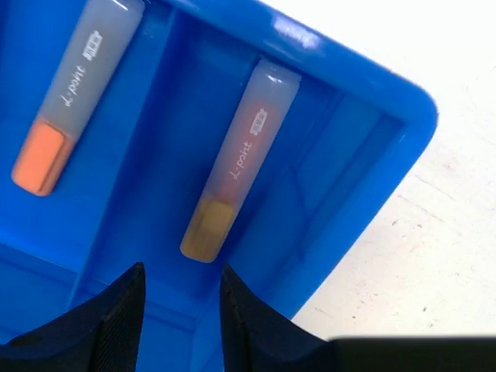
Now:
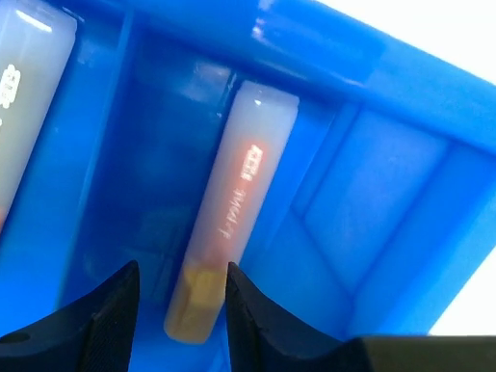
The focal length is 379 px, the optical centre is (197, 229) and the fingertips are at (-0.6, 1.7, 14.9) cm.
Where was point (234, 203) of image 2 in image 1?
[243, 152]
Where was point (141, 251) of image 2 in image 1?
[173, 183]
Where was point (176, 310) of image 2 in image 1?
[191, 232]
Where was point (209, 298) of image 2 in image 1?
[217, 225]
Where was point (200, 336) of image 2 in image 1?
[208, 257]
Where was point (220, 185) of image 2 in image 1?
[234, 137]
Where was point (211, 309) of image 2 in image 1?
[218, 235]
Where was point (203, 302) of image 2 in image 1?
[212, 228]
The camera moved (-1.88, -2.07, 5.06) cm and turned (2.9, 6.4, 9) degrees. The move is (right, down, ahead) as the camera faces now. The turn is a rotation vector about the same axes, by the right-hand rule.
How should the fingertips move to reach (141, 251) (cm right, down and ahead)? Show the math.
In image 1: (173, 183)
Lens distortion: small
Corrected for the turn = (173, 183) rotated by (-2.9, -6.4, -9) degrees = (125, 209)
Disparity in y = 209 − 251 = -42 px
Pixels from centre = 209 − 229 = -20 px
Depth = (focal length × move down − pixels from centre × move ahead) ÷ disparity = (379 × (-2.07) − (-20) × 5.06) ÷ (-42) = (-784.53 − (-101.2)) ÷ (-42) = -683.33 ÷ (-42) = 16.3 cm
Right of the camera = (x − centre x) × depth ÷ focal length = (141 − 197) × 16.3 ÷ 379 = -2.4 cm
Down from the camera = (y − centre y) × depth ÷ focal length = (251 − 229) × 16.3 ÷ 379 = 0.9 cm
Offset = (right, down, depth) − fingertips = (-2.4, 0.9, 16.3) − (-0.6, 1.7, 14.9) = (-1.8, -0.8, 1.4) cm
Is that point where the fingertips would close? maybe
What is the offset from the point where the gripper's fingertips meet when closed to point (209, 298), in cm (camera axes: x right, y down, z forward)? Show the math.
In image 1: (217, 225)
Lens distortion: small
Corrected for the turn = (217, 225) rotated by (-2.9, -6.4, -9) degrees = (175, 244)
Disparity in y = 244 − 298 = -54 px
Pixels from centre = 244 − 229 = 15 px
Depth = (focal length × move down − pixels from centre × move ahead) ÷ disparity = (379 × (-2.07) − 15 × 5.06) ÷ (-54) = (-784.53 − 75.9) ÷ (-54) = -860.43 ÷ (-54) = 15.9 cm
Right of the camera = (x − centre x) × depth ÷ focal length = (209 − 197) × 15.9 ÷ 379 = 0.5 cm
Down from the camera = (y − centre y) × depth ÷ focal length = (298 − 229) × 15.9 ÷ 379 = 2.9 cm
Offset = (right, down, depth) − fingertips = (0.5, 2.9, 15.9) − (-0.6, 1.7, 14.9) = (1.1, 1.2, 1.0) cm
Is that point where the fingertips would close? maybe
